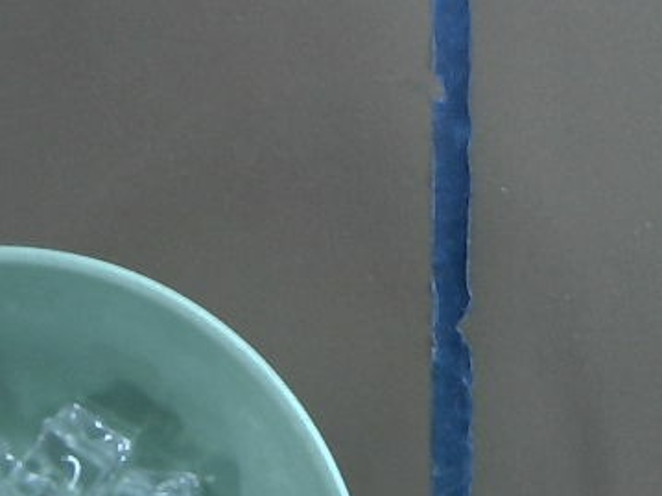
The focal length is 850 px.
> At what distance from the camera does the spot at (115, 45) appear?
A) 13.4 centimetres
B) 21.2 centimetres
B) 21.2 centimetres
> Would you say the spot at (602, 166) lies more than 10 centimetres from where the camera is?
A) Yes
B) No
A) Yes
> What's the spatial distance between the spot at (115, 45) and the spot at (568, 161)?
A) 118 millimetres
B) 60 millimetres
A) 118 millimetres
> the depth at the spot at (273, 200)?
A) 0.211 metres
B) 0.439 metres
A) 0.211 metres
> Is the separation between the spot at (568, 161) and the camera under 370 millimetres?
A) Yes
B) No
A) Yes
